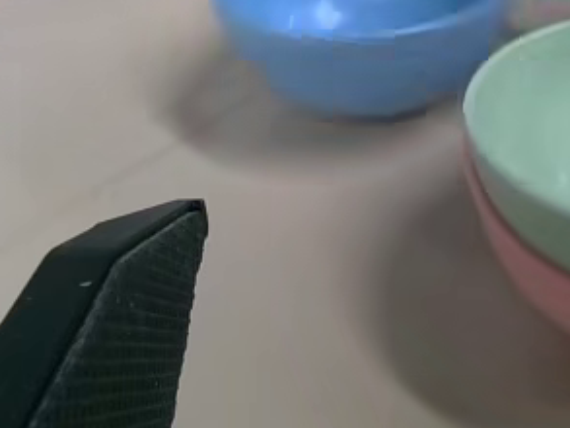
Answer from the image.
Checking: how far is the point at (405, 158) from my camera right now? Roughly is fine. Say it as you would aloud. Three hundred eighteen millimetres
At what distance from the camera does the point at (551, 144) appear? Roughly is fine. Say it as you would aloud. Two hundred sixty-one millimetres
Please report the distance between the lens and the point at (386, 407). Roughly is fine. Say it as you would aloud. Two hundred thirty-nine millimetres
